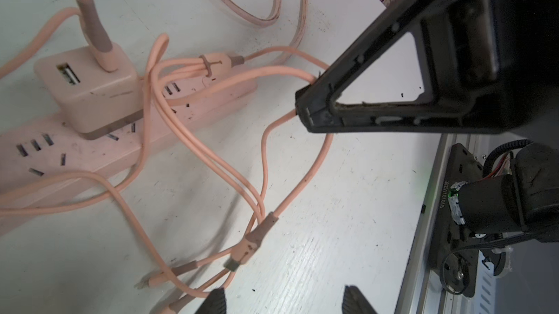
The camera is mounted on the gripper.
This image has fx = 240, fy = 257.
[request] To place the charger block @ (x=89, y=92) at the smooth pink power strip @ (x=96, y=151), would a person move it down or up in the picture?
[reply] down
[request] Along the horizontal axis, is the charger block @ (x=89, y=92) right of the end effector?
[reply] no
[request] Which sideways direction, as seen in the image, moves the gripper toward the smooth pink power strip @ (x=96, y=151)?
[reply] left
